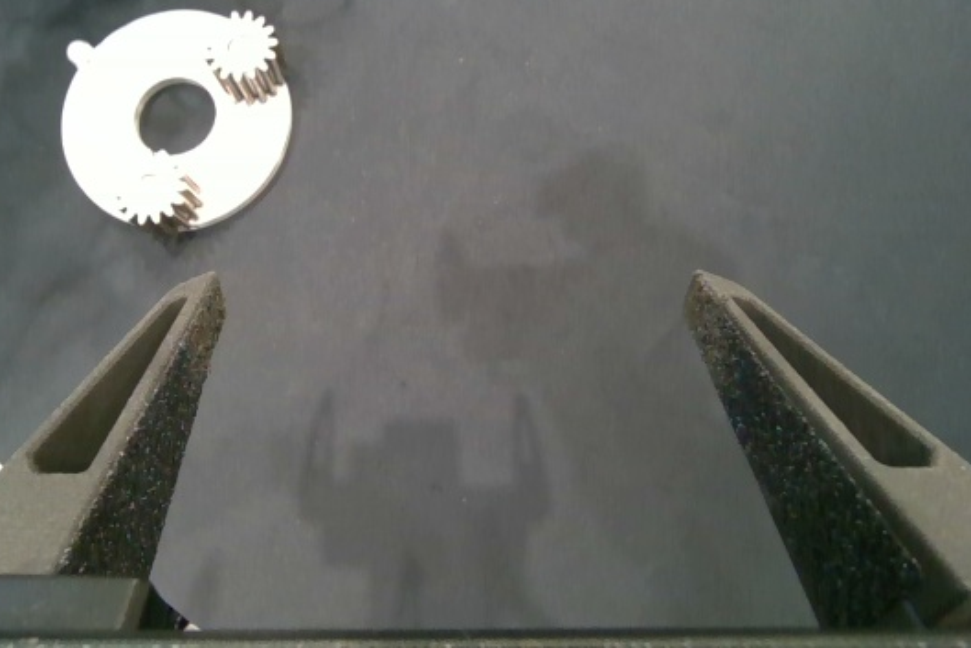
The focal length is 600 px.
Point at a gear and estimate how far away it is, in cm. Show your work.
Pixel: (241, 61)
Edges: (209, 62), (276, 52)
Span in pixels = √((276 − 209)² + (62 − 52)²) = 68 px
True span ≈ 3.9 cm
Distance = focal length × true span / span in pixels = 600 × 3.9 / 68 = 34.4 cm
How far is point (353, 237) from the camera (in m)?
0.35
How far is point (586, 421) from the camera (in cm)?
32.6
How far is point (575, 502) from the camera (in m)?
0.32
